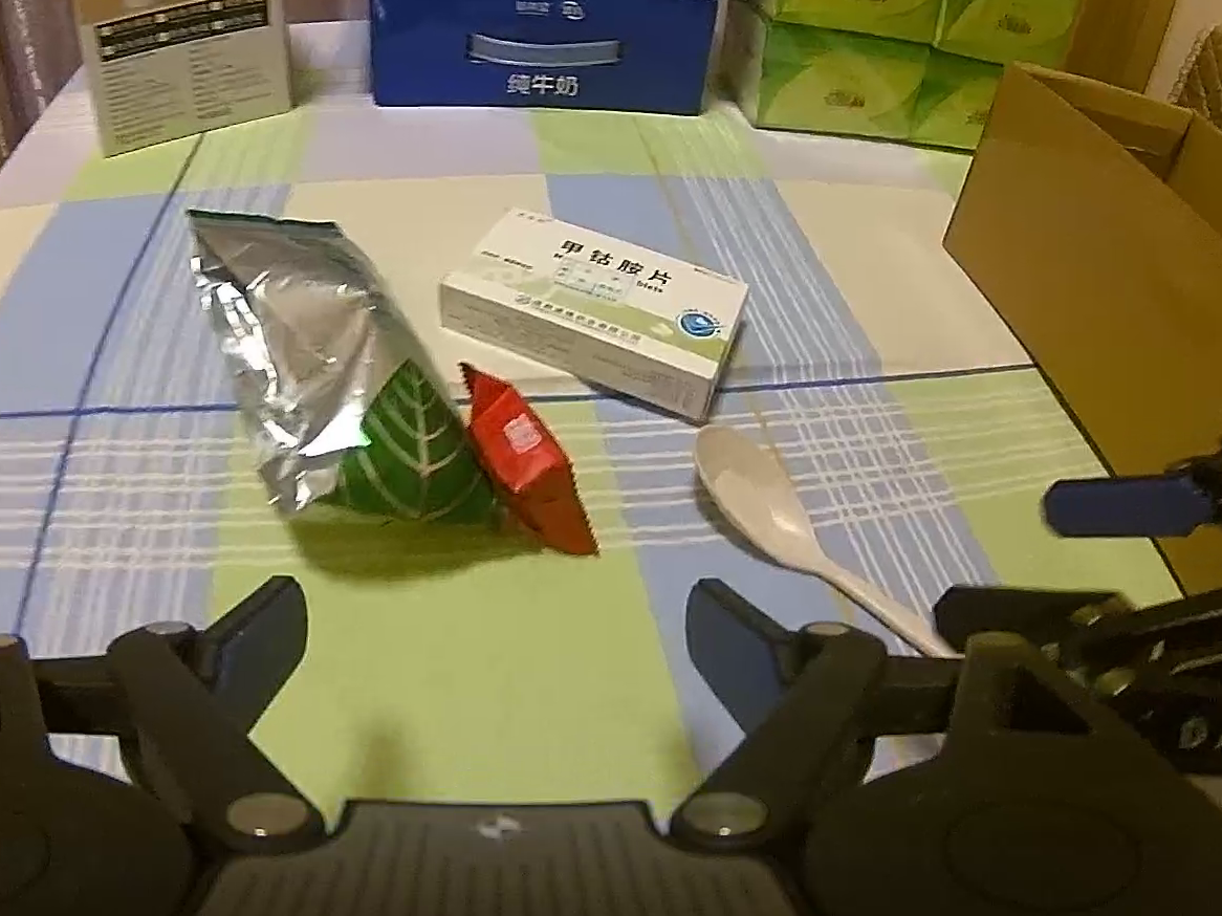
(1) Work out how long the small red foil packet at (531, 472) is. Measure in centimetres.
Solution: Best guess, 8 centimetres.
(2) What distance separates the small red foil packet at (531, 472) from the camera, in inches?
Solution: About 10 inches.
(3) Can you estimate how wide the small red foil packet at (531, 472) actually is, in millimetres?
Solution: 26 millimetres, roughly.
